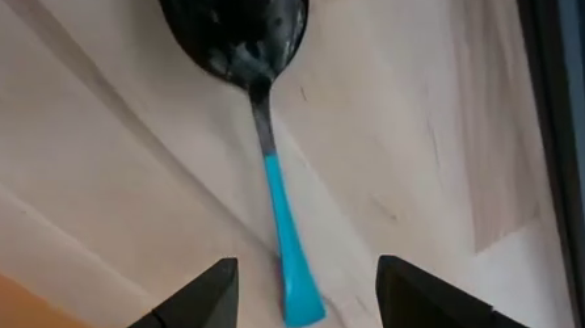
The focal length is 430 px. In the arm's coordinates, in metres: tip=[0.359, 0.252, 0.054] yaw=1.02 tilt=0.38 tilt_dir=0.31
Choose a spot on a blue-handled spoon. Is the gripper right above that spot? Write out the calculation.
Blue-handled spoon: at (265, 105)
Where the gripper would land: (246, 154)
Error right in the picture ≈ 0.005 m
Error up in the picture ≈ 0.022 m
Picture right, in the arm's axes = (cos(yaw), sin(yaw)) = (cos(1.02), sin(1.02)) = (0.523, 0.852)
Picture up, in the arm's axes = (-sin(yaw), cos(yaw)) = (-0.852, 0.523)
Move = error right × picture right + error up × picture up = 0.005 × (0.523, 0.852) + 0.022 × (-0.852, 0.523) = (-0.016, 0.016) m
Goal = tip + move = (0.359, 0.252) + (-0.016, 0.016) = (0.343, 0.268) m
Length of the move = √((-0.016)² + 0.016²) = 0.023 m
Lined up (within 0.02 m)? 0.023 ≥ 0.02, so no
